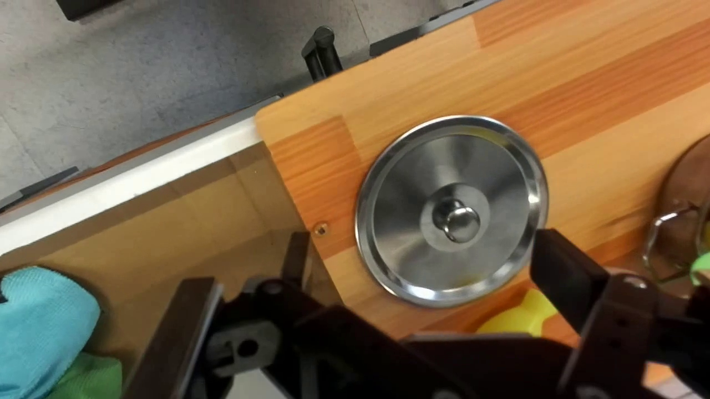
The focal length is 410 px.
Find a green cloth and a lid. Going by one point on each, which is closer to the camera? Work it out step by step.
Green cloth: at (92, 373), depth: about 26.8 cm
Lid: at (410, 232), depth: about 20.0 cm
Compare the depths: 20.0 < 26.8
Closer: lid
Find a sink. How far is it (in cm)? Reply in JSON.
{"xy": [200, 221], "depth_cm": 28.2}
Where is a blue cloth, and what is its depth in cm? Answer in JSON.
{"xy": [44, 321], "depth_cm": 25.0}
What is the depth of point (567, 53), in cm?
19.6
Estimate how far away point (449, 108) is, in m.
0.195
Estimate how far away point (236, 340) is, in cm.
10.3
